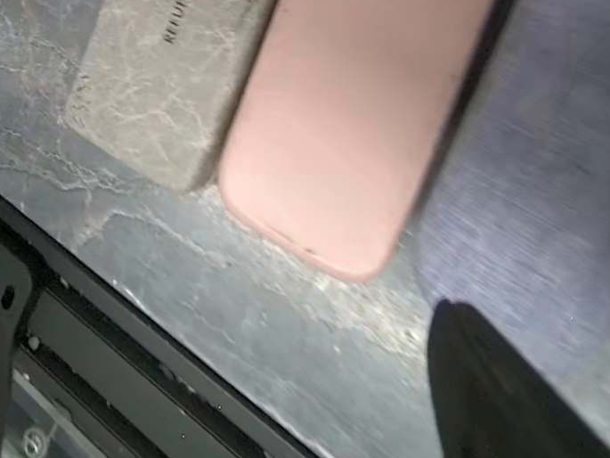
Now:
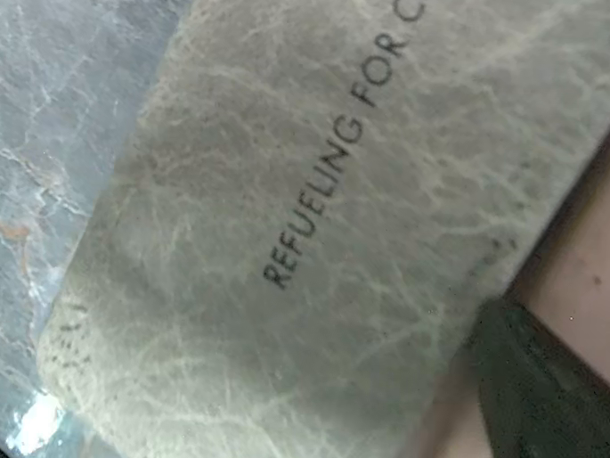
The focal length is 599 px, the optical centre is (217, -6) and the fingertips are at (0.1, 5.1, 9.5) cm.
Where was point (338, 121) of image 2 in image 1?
out of view
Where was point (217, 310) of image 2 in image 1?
[145, 61]
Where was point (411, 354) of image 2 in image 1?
[223, 58]
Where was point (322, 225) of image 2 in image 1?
[186, 11]
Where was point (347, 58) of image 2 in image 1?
out of view
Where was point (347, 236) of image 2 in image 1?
[196, 13]
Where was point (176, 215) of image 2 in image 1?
[127, 20]
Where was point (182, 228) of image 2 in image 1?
[129, 26]
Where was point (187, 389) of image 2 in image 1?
[133, 103]
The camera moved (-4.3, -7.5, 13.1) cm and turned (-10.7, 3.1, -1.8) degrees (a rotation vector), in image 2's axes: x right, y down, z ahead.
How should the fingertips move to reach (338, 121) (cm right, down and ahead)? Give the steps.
Match in image 1: out of view, so can't triangulate
Depth: about 9.8 cm
Right of the camera: about 2.0 cm
Down from the camera: about 1.9 cm
Offset = (right, down, depth) - fingertips = (2.0, 1.9, 9.8) - (0.1, 5.1, 9.5) = (1.9, -3.2, 0.3) cm
Between the fingers? no
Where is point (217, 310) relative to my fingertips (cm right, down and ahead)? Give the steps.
Match in image 1: (145, 61)
Lens distortion: small
With the camera's turn undone = (145, 61) rotated by (10.7, -3.1, 1.8) degrees = (112, -54)
Parallax in y = -54 - 310 = -364 px
Pixels from centre = -54 - (-6) = -48 px
Depth = (focal length * move down - pixels from centre * move ahead) / parallax = (599 * (-7.5) - (-48) * 13.1) / (-364) = (-4492.5 - (-628.8)) / (-364) = -3863.7 / (-364) = 10.6 cm
Right of the camera: about 0.0 cm
Down from the camera: about 5.2 cm
Offset = (right, down, depth) - fingertips = (0.0, 5.2, 10.6) - (0.1, 5.1, 9.5) = (-0.1, 0.1, 1.1) cm
Between the fingers? maybe
